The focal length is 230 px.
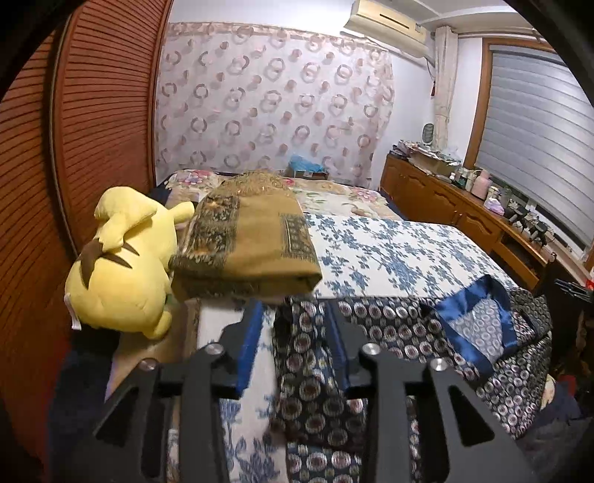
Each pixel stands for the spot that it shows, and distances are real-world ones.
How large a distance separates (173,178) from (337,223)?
3.764ft

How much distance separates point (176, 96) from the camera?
1512mm

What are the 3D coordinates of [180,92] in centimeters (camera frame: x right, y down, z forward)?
(-101.2, -137.2, 150.4)

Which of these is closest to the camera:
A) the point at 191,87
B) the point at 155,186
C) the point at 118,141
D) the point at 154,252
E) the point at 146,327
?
the point at 146,327

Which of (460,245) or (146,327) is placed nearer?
(146,327)

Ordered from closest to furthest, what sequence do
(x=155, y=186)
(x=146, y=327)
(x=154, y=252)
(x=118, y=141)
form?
(x=146, y=327)
(x=154, y=252)
(x=118, y=141)
(x=155, y=186)

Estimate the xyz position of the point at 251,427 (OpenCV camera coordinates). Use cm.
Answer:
(-3.6, 14.9, 14.3)

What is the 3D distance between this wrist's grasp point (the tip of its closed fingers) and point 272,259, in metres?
0.125

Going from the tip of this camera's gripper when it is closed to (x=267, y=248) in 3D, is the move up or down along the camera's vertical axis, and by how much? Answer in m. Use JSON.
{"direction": "up", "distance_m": 0.033}

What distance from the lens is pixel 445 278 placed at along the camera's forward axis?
0.356 m

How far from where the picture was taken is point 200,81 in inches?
58.83

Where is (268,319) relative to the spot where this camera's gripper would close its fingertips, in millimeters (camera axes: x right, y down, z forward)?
(-29, 47, 115)

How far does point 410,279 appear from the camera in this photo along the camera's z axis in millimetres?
341

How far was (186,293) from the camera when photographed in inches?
9.56

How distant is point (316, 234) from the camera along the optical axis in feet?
1.358

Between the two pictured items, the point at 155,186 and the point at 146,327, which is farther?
the point at 155,186

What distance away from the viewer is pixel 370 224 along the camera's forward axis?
0.492m

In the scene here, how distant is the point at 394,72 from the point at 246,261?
8.404 ft

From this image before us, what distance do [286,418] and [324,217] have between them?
1.302ft

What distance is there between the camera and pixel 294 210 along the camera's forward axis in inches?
13.78

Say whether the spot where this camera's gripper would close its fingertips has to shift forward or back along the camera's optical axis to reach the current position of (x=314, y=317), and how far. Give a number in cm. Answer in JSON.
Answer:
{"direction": "forward", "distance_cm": 7.4}

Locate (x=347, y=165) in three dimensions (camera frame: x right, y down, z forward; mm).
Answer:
(536, -822, 2180)

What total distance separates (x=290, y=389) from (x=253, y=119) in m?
2.113

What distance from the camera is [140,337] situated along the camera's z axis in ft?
1.338

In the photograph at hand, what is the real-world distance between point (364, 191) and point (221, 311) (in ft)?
5.068

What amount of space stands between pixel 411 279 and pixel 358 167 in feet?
6.920

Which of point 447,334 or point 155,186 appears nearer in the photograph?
point 447,334
